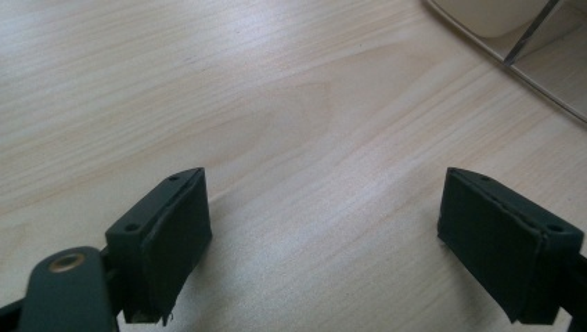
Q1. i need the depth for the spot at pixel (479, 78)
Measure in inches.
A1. 6.6 in

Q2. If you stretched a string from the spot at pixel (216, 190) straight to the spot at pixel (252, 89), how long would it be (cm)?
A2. 6.0 cm

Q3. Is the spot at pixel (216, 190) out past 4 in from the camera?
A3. Yes

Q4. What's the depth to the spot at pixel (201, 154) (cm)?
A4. 14.3 cm

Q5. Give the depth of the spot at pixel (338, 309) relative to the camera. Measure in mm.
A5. 114 mm

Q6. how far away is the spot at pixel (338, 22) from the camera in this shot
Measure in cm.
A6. 18.7 cm

